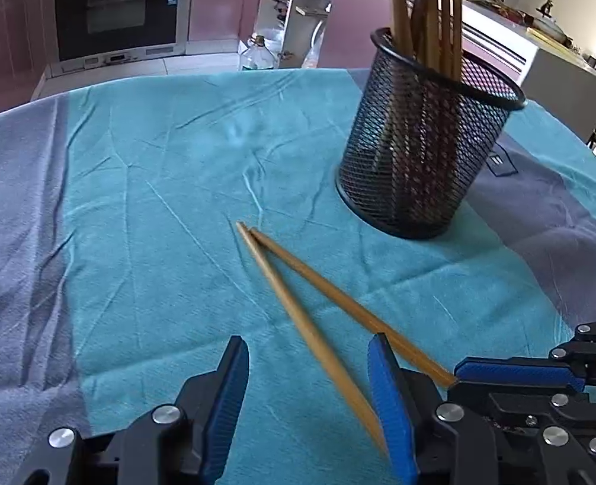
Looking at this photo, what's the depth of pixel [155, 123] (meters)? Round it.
about 0.23 meters
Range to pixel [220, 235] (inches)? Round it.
about 7 inches
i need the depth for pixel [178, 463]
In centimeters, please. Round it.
about 6 centimeters
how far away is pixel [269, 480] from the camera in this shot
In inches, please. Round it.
about 4 inches
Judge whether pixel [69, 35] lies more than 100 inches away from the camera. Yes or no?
no
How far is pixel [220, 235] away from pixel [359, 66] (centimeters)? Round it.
about 110 centimeters
